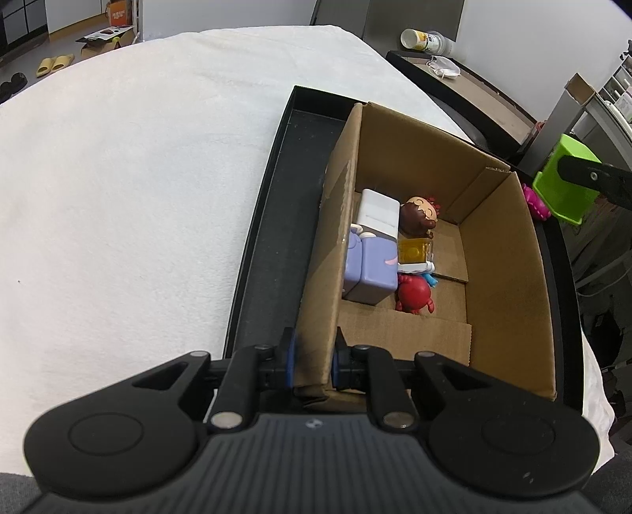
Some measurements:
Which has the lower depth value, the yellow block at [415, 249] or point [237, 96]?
It's the yellow block at [415, 249].
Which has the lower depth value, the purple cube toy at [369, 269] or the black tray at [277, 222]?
It's the purple cube toy.
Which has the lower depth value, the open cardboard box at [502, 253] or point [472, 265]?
It's the open cardboard box at [502, 253].
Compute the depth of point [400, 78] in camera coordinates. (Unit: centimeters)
Approximately 44.8 cm.
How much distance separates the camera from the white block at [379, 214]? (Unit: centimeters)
Maybe 23.5 cm.
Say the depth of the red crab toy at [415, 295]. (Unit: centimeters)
Maybe 21.3 cm.
